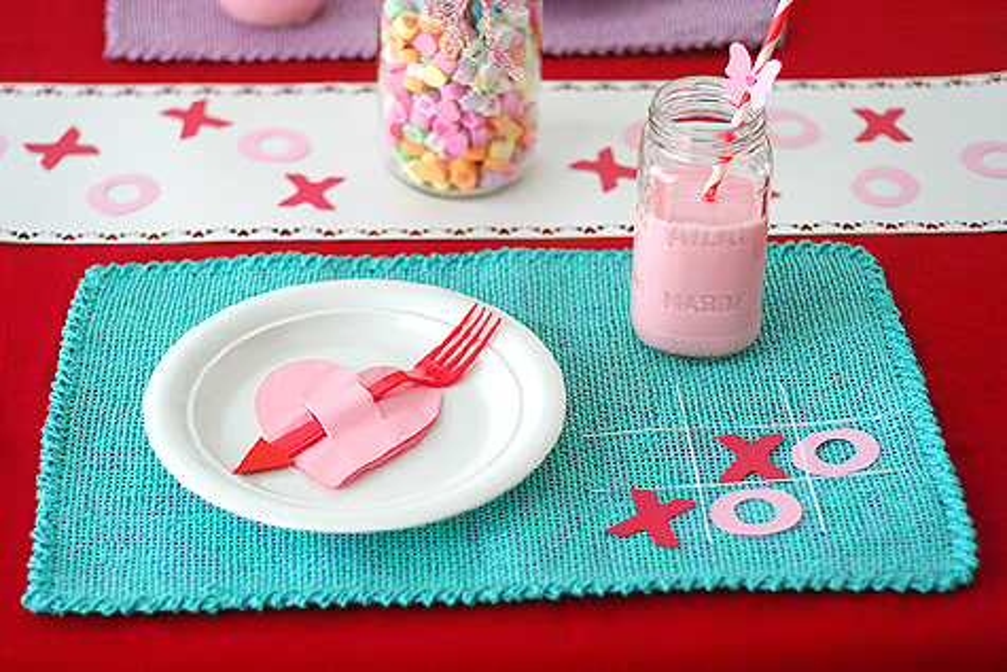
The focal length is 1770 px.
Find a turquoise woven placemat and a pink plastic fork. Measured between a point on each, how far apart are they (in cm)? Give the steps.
Turquoise woven placemat: pixel (564, 497), depth ≈ 91.9 cm
Pink plastic fork: pixel (420, 374), depth ≈ 96.6 cm
Offset in the image plane ≈ 10.0 cm
Depth offset = 96.6 - 91.9 = 4.7 cm
Total distance = sqrt(offset in the image plane^2 + depth offset^2) = sqrt(10.0^2 + 4.7^2) = 11.0 cm
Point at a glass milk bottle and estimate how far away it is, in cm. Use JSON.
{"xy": [698, 225], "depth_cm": 96.2}
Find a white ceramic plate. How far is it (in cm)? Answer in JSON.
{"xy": [352, 340], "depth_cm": 99.8}
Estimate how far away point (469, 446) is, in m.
0.93
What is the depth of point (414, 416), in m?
0.94
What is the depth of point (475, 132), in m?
1.11
